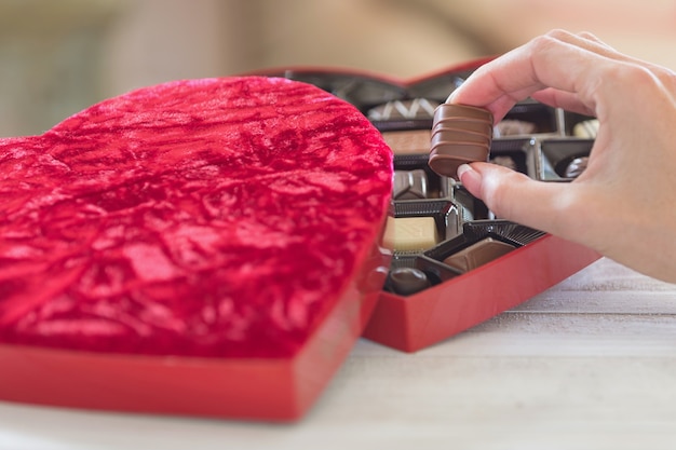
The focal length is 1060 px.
From the viewpoint of this photo, pixel (52, 206) is 44 cm away.
The image puts the white chocolate piece located at (410, 233) at a depth of 48 cm.
The heart-shaped box located at (456, 205) and the red box base located at (474, 295) sit about 8 cm from each other.
Along the camera's viewing axis, pixel (179, 303) is 38 cm out.
